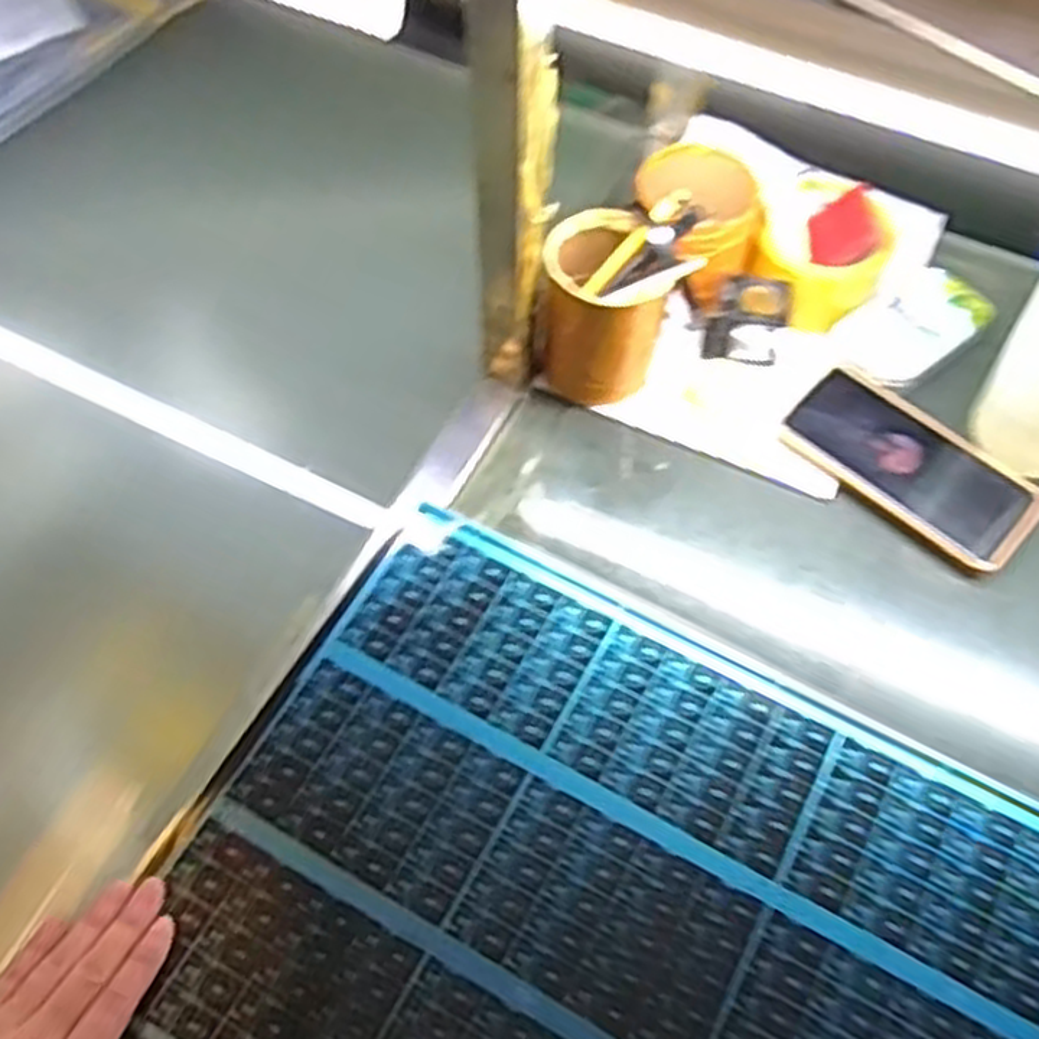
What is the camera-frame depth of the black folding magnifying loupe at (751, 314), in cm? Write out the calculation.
Edge pixels: (746, 275), (746, 364)
Actual span parallel to the image plane ≈ 6.2 cm
Span in the image = 364 − 275 = 89 px
Focal length ≈ 1030 px
Depth = focal length × actual span ÷ span in the image = 1030 × 6.2 ÷ 89 = 71.8 cm
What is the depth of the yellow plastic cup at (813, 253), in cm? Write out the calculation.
Edge pixels: (751, 276), (866, 186)
Actual span parallel to the image plane ≈ 10.4 cm
Span in the image = √((866 − 751)² + (276 − 186)²) = 146 px
Depth = focal length × actual span ÷ span in the image = 1030 × 10.4 ÷ 146 = 73.4 cm
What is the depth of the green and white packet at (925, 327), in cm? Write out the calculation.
Edge pixels: (857, 369), (973, 288)
Actual span parallel to the image plane ≈ 10.0 cm
Span in the image = √((973 − 857)² + (369 − 288)²) = 141 px
Depth = focal length × actual span ÷ span in the image = 1030 × 10.0 ÷ 141 = 73.0 cm
